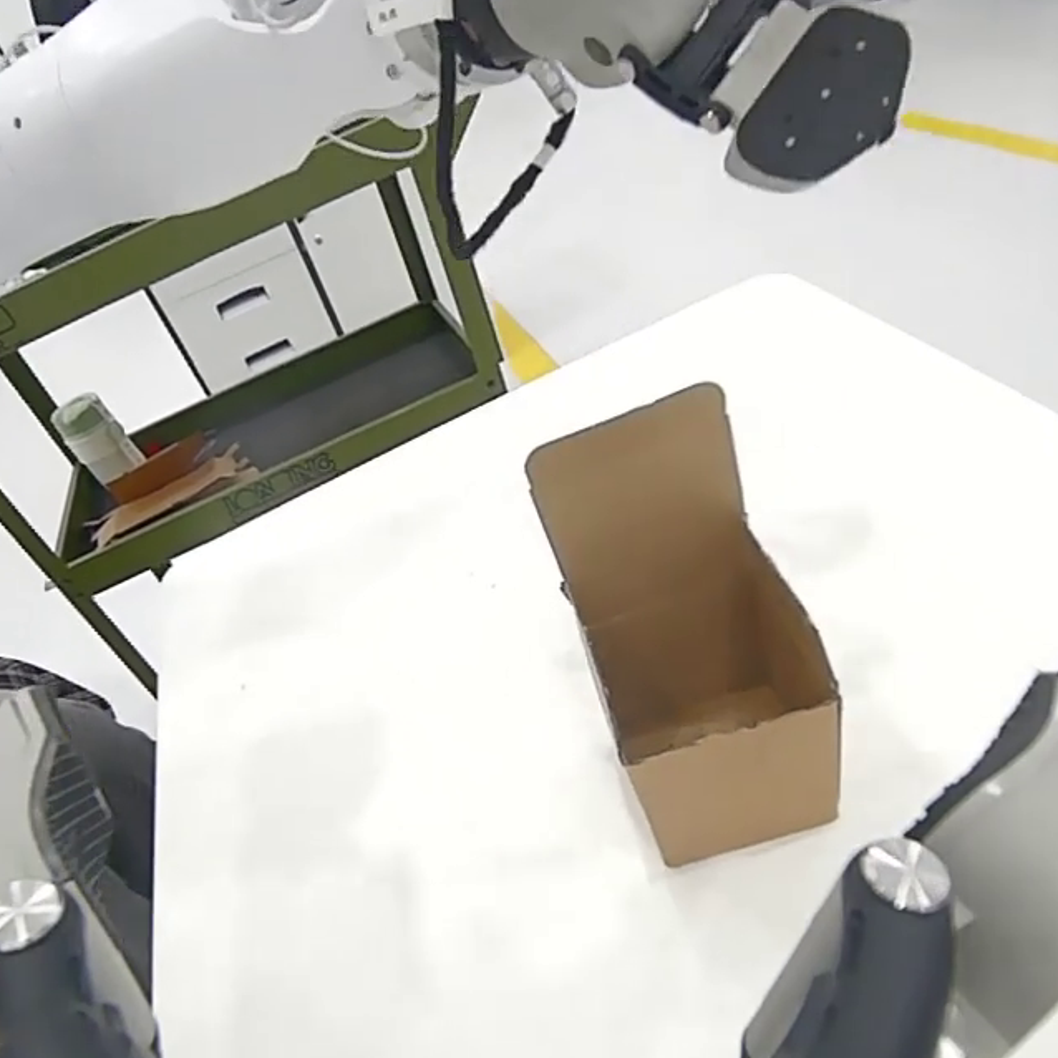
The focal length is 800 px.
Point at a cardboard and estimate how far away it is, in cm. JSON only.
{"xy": [717, 687], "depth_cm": 39.6}
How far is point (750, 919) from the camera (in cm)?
32.8
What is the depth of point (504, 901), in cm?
37.3
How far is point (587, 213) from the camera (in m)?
2.245
